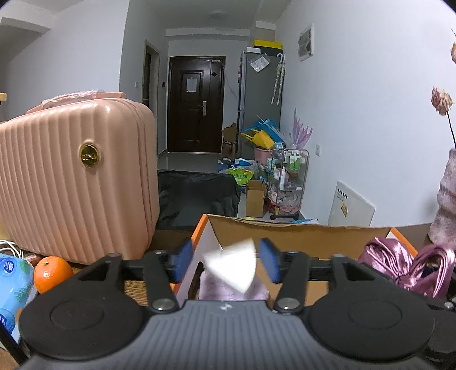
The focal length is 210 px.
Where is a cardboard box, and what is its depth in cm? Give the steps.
Location: (255, 189)
Opposite edges: (246, 198), (264, 198)
Size in pixels = 264 - 246 = 18 px
Real size ≈ 16.3 cm
Distance from the camera = focal length * real size / size in pixels = 210 * 16.3 / 18 = 190.2 cm
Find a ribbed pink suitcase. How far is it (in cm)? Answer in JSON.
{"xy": [79, 186], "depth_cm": 20.3}
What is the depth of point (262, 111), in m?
2.586
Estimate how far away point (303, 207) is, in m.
1.841
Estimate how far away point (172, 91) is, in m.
3.954
